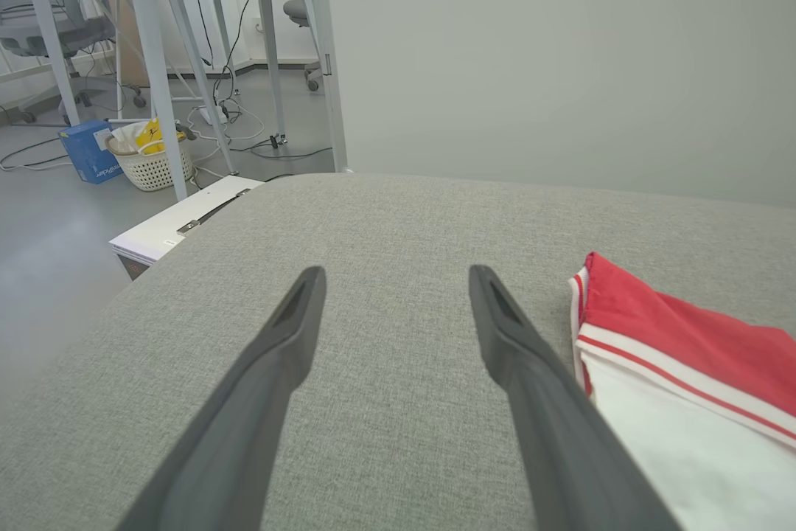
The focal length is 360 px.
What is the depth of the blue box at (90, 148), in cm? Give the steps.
Actual size ≈ 22.9 cm
Endpoints: (82, 123), (102, 181)
Size in pixels = sqrt((102 - 82)^2 + (181 - 123)^2) = 61 px
Distance from the camera = focal length * actual size / size in pixels = 360 * 22.9 / 61 = 135.1 cm
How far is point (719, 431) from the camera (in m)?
0.161
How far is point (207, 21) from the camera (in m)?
2.329
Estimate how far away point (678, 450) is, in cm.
15.7
